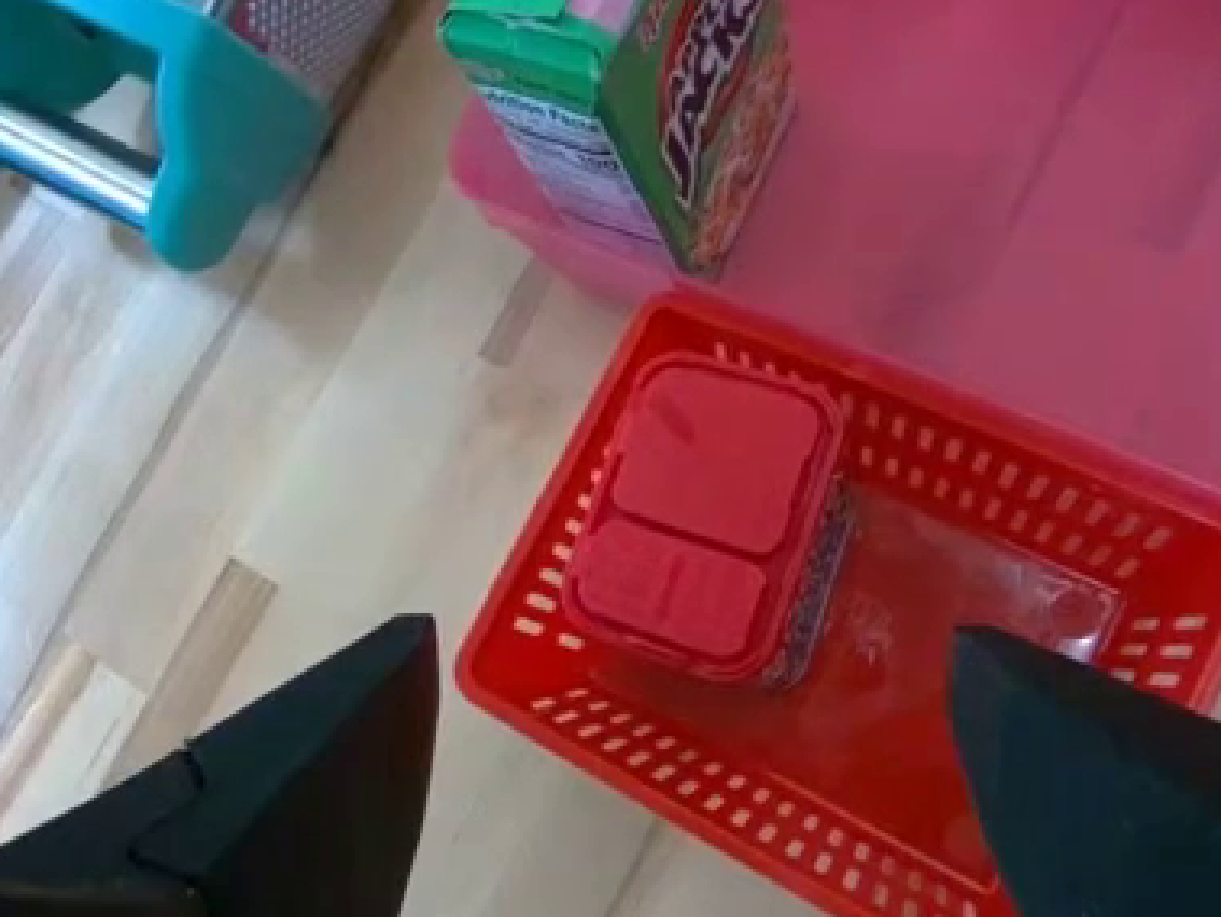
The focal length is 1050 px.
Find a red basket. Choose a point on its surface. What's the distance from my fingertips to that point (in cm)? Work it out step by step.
Where the fingertips would meet: pixel (697, 664), depth ≈ 11.0 cm
Red basket: pixel (1077, 589), depth ≈ 27.3 cm
Ahead = object depth - fingertip depth = 27.3 - 11.0 = 16.3 cm
Right of the fingertips ≈ 11.5 cm
Down from the fingertips ≈ 0.9 cm
Total distance = √(ahead² + right² + down²) = √(16.3² + 11.5² + 0.9²) = 20.0 cm
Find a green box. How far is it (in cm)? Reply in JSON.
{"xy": [641, 53], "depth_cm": 22.3}
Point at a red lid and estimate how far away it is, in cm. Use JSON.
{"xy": [686, 521], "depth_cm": 22.0}
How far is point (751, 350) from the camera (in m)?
0.252
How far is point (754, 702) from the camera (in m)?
0.289
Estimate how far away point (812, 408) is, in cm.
21.9
